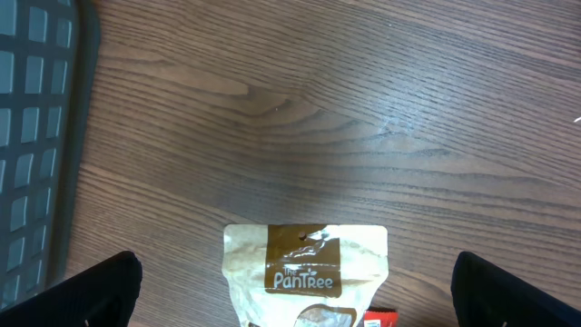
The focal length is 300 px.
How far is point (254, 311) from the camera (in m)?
0.29
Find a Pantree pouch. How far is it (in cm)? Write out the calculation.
Position in the image: (305, 271)
Opposite edges: (225, 276), (387, 276)
Span in the image = 387 - 225 = 162 px
Real span ≈ 15.9 cm
Depth = focal length × real span / span in the image = 300 × 15.9 / 162 = 29.4 cm
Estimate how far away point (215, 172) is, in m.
0.28
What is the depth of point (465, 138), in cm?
25.7
